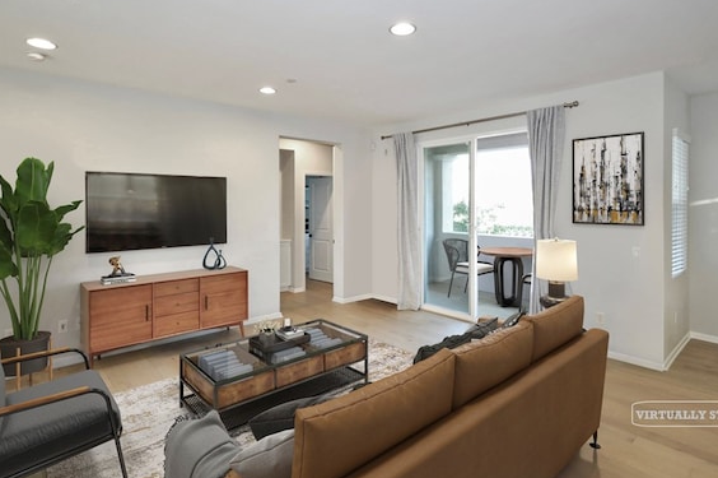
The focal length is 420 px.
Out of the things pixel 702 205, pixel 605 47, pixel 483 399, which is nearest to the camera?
pixel 483 399

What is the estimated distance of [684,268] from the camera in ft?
13.8

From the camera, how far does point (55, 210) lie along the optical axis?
3.42 metres

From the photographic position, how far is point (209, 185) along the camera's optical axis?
4717 mm

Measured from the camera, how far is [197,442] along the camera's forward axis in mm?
1449

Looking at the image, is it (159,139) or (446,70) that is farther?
(159,139)

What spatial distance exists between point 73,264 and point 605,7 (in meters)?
4.70

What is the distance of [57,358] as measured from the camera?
3.94 metres

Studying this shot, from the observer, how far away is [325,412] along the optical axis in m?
1.17

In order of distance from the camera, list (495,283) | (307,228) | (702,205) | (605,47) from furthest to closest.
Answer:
(307,228) → (495,283) → (702,205) → (605,47)

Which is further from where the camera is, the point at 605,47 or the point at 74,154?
the point at 74,154

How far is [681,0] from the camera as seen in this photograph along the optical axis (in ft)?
7.46

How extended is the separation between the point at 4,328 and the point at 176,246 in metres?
1.53

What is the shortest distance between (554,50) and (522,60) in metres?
0.27

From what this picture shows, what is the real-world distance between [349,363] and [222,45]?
2.54m

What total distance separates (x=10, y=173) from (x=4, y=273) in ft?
3.17

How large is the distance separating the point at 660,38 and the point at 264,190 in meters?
4.13

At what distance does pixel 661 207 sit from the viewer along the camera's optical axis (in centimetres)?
356

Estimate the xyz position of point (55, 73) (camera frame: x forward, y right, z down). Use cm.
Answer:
(374, -267, -146)

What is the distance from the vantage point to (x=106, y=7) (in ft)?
8.08

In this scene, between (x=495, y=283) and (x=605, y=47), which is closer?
(x=605, y=47)

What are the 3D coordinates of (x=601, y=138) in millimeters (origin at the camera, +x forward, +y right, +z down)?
(3850, 2318, -961)

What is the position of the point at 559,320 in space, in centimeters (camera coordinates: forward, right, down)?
(217, 106, 43)
